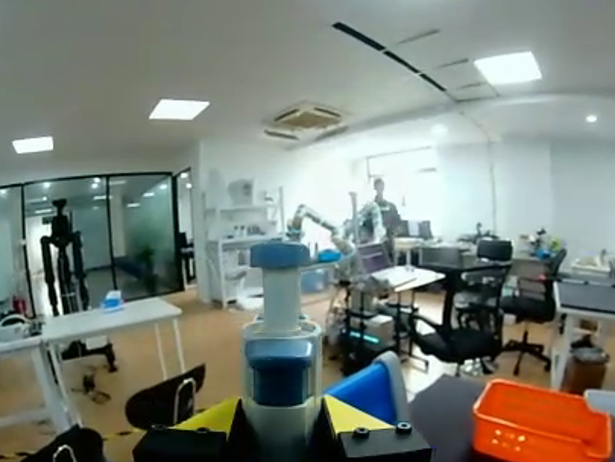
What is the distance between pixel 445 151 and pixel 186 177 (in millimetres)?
4646

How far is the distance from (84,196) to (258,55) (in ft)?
13.510

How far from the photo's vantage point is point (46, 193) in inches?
163.33

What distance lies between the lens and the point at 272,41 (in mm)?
2276

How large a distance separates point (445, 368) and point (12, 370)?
13.309 feet

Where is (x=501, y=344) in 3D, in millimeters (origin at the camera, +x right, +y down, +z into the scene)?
(1123, 591, 1514)

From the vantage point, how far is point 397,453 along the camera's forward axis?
61 mm

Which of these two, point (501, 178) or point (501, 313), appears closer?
point (501, 313)

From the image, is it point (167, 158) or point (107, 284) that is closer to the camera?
point (107, 284)

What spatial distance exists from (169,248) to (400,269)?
4472mm

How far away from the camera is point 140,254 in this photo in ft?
17.098

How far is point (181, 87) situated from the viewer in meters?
2.853

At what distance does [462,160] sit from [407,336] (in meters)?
3.592

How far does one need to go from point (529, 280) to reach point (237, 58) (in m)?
3.164

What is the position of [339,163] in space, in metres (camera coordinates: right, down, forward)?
(0.629, -1.325, 6.202)

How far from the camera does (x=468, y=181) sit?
489.9 cm

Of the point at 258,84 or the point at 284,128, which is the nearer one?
the point at 258,84

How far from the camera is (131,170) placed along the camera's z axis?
16.702 ft

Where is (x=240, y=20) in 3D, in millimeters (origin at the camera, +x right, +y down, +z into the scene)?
(-427, -1526, 1915)

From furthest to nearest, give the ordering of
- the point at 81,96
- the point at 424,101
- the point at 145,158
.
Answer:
the point at 145,158 > the point at 424,101 > the point at 81,96

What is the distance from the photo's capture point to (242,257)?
468.3 centimetres

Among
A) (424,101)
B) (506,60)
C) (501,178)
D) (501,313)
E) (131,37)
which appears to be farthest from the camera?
(501,178)

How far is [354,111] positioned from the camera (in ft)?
13.374
